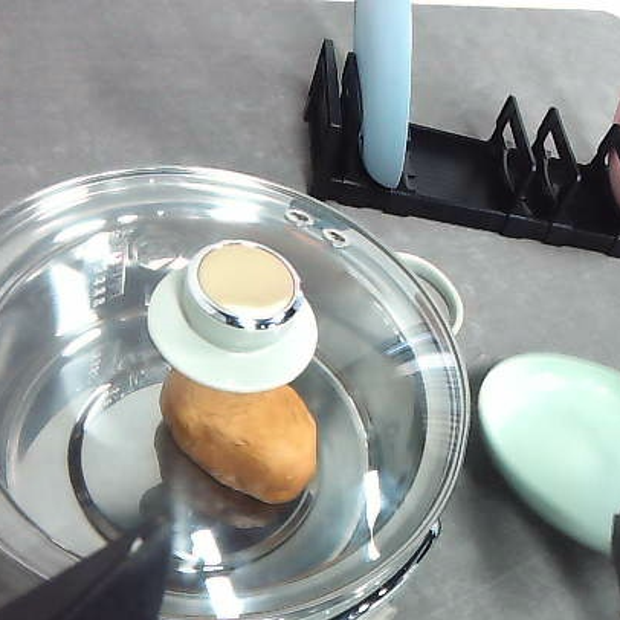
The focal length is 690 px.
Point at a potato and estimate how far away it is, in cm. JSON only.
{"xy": [254, 442], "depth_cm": 34.8}
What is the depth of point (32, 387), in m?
0.362
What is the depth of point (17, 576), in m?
0.250
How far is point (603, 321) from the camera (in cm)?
65.9
